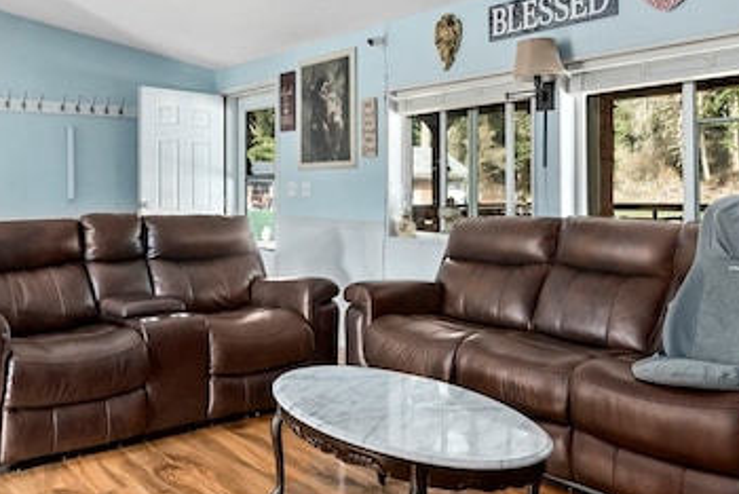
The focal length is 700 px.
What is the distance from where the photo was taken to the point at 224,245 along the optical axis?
161 inches

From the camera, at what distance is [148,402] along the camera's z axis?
3.10 m

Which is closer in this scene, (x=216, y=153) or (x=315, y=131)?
(x=315, y=131)

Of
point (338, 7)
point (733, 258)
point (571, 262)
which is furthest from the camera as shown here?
point (338, 7)

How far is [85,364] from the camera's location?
2836mm

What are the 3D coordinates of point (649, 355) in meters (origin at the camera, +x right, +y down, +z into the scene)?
(1.10, 0.42, 3.02)

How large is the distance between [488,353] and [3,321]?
194 centimetres

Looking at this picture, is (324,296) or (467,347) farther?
(324,296)

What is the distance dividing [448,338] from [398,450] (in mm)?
1201

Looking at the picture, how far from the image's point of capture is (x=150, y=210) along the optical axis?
231 inches

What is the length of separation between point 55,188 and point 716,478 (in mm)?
5093

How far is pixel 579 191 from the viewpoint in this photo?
13.0 ft

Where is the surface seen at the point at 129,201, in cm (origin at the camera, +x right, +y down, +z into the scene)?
(-217, -41, 610)

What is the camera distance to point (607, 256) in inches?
130

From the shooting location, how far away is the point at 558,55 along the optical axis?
3771 millimetres

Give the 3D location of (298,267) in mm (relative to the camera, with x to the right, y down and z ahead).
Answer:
(-581, 151, 5594)

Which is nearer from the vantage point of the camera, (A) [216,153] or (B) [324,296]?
(B) [324,296]

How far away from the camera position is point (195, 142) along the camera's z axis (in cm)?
615

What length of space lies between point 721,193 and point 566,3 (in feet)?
4.03

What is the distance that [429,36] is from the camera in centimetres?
450

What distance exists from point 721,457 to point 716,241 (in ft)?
2.98

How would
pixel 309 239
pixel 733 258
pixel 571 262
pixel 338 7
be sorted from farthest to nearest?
pixel 309 239 → pixel 338 7 → pixel 571 262 → pixel 733 258

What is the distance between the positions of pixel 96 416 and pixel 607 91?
9.83 feet
